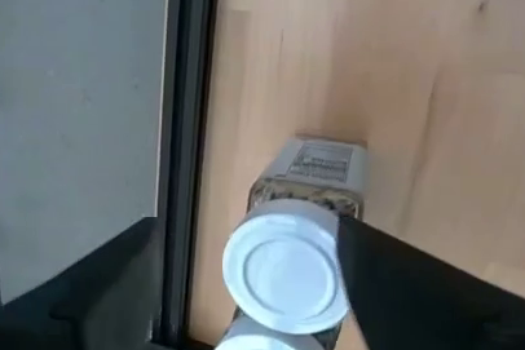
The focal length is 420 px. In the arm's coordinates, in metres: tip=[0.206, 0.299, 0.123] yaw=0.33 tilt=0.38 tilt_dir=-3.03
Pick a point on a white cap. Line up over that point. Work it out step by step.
White cap: at (282, 274)
Going straight down, the gripper lands at: (279, 202)
Offset right in the picture ≈ 0.003 m
Offset up in the picture ≈ -0.021 m
Picture right, in the arm's axes = (cos(yaw), sin(yaw)) = (cos(0.33), sin(0.33)) = (0.946, 0.324)
Picture up, in the arm's axes = (-sin(yaw), cos(yaw)) = (-0.324, 0.946)
Move = offset right · picture right + offset up · picture up = 0.003 · (0.946, 0.324) + (-0.021) · (-0.324, 0.946) = (0.010, -0.019) m
New position = tip + move = (0.206, 0.299) + (0.010, -0.019) = (0.216, 0.280) m
Distance to move = √(0.010² + (-0.019)²) = 0.021 m
Already lined up (within 0.02 m)? 0.021 ≥ 0.02, so no
